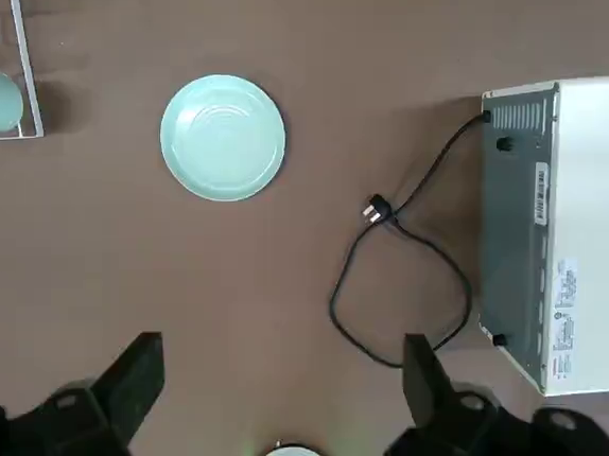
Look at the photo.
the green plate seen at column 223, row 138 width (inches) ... 7.4
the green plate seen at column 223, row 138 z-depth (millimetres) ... 620
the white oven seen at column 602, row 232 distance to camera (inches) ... 17.3
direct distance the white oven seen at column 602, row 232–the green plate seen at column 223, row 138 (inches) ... 19.6
